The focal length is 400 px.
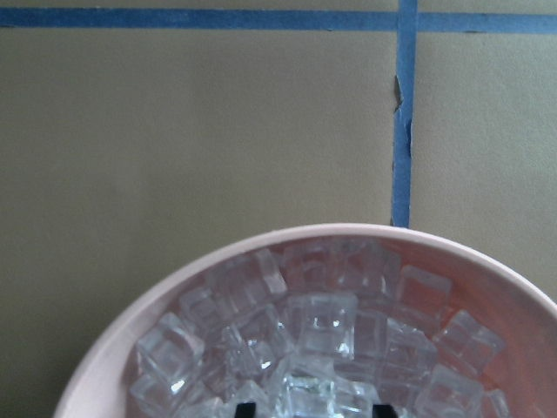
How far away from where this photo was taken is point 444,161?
22.3cm

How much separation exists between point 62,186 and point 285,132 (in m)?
0.12

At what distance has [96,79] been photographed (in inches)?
8.43

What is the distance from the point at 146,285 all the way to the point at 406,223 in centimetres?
15.0

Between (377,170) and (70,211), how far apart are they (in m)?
0.17

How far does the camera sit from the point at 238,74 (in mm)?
216

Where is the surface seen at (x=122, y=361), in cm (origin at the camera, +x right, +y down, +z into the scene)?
(-6.3, 6.2, 16.2)

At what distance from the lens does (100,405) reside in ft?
0.51

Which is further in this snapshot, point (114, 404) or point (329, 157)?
point (329, 157)

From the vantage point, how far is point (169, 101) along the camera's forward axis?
0.22m

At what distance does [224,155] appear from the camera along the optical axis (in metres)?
0.22

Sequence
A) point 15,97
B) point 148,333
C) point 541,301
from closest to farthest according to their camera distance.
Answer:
1. point 541,301
2. point 148,333
3. point 15,97

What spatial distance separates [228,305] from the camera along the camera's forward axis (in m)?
0.17

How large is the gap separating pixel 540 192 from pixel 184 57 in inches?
8.26

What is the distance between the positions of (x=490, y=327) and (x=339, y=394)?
74mm

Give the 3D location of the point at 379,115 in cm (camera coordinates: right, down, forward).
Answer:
(5.4, -5.0, 21.9)

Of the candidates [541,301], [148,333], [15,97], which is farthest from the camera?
[15,97]

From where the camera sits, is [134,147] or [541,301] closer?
[541,301]

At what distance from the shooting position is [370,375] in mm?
174

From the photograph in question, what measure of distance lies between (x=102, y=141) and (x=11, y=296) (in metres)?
0.10

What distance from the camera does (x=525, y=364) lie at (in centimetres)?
17.0

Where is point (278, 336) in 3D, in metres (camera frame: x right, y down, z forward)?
(-0.001, 0.054, 0.168)

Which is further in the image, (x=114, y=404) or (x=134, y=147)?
(x=134, y=147)
